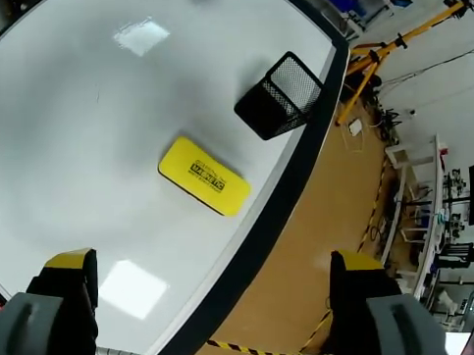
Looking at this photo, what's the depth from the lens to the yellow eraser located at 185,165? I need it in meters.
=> The z-distance from the camera to the yellow eraser located at 185,165 is 0.236 m.
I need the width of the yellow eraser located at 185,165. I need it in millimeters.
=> The yellow eraser located at 185,165 has a width of 48 mm.
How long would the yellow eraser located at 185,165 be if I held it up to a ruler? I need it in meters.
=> Physically, the yellow eraser located at 185,165 is about 0.110 m in length.
